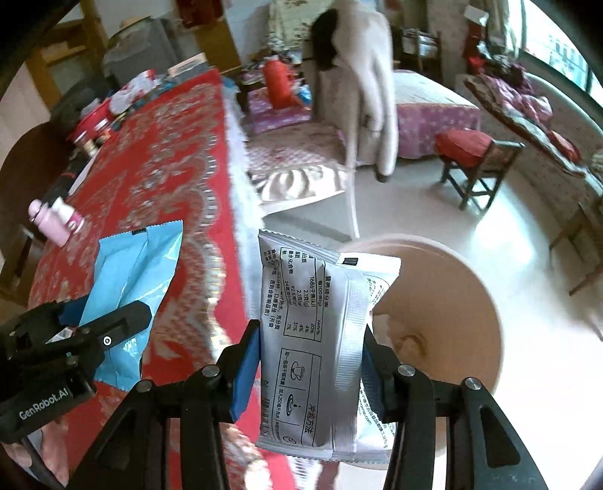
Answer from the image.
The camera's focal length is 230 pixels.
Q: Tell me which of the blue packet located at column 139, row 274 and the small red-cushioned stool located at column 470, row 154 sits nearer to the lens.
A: the blue packet
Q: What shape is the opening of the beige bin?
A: The bin's opening is round.
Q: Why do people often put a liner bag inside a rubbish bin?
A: A liner keeps the bin clean and makes the rubbish easy to lift out.
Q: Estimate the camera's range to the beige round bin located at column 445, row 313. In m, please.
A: roughly 0.291 metres
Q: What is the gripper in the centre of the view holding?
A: It is holding a silvery-white packet with black printing on it.
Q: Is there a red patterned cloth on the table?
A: Yes, there is.
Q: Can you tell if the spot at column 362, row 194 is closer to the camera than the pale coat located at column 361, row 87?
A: no
